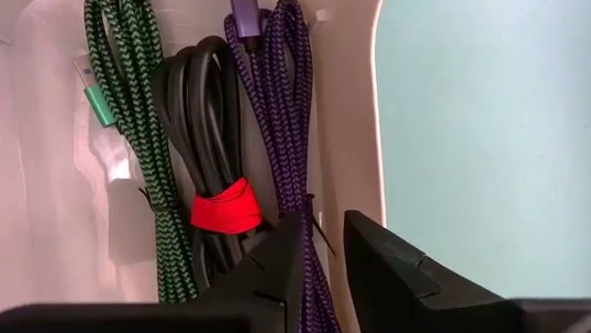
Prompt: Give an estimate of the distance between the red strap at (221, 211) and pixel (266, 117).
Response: 4.1 centimetres

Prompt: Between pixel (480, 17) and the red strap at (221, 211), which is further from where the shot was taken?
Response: pixel (480, 17)

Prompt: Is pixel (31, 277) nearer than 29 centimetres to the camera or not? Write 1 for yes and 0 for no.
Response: 1

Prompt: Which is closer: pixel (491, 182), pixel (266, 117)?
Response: pixel (266, 117)

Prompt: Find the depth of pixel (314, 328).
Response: 15.4 centimetres

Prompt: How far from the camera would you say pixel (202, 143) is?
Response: 13.2 centimetres

